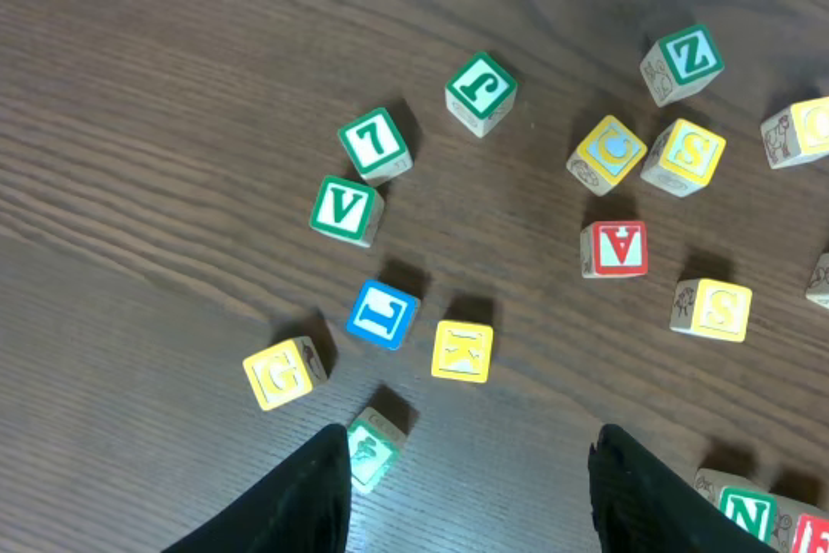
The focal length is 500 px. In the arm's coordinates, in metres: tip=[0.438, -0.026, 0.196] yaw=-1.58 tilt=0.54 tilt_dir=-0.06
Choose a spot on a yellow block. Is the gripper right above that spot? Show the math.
Yellow block: at (461, 351)
Where the gripper would land: (455, 369)
Gap right in the picture ≈ 0.003 m
Gap up in the picture ≈ 0.009 m
Picture right, in the arm's axes = (cos(yaw), sin(yaw)) = (cos(-1.58), sin(-1.58)) = (-0.009, -1.000)
Picture up, in the arm's axes = (-sin(yaw), cos(yaw)) = (1.000, -0.009)
Move = gap right · picture right + gap up · picture up = 0.003 · (-0.009, -1.000) + 0.009 · (1.000, -0.009) = (0.009, -0.003) m
New position = tip + move = (0.438, -0.026) + (0.009, -0.003) = (0.447, -0.029) m
Length of the move = √(0.009² + (-0.003)²) = 0.009 m
Lined up (within 0.02 m)? 0.009 < 0.02, so yes
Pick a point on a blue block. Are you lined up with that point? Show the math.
Blue block: at (383, 314)
Where the gripper would land: (455, 369)
Gap right in the picture ≈ -0.038 m
Gap up in the picture ≈ 0.029 m
Picture right, in the arm's axes = (cos(yaw), sin(yaw)) = (cos(-1.58), sin(-1.58)) = (-0.009, -1.000)
Picture up, in the arm's axes = (-sin(yaw), cos(yaw)) = (1.000, -0.009)
Move = gap right · picture right + gap up · picture up = -0.038 · (-0.009, -1.000) + 0.029 · (1.000, -0.009) = (0.029, 0.038) m
New position = tip + move = (0.438, -0.026) + (0.029, 0.038) = (0.467, 0.012) m
Length of the move = √(0.029² + 0.038²) = 0.048 m
Lined up (within 0.02 m)? 0.048 ≥ 0.02, so no
